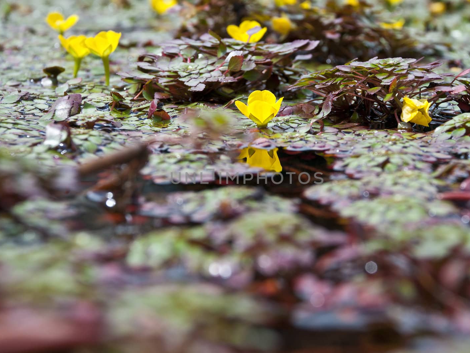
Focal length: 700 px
Prompt: Camera-to-small yellow blossom @ (103, 47) range? Report lengths in m.
Response: 0.400 meters.

Prompt: Tell me how long the small yellow blossom @ (103, 47) is, end to end. Report lengths in m.
Response: 0.031 meters.

Prompt: Length of the clump of leaves @ (217, 67) (longest side)? Report lengths in m.
Response: 0.114 meters.

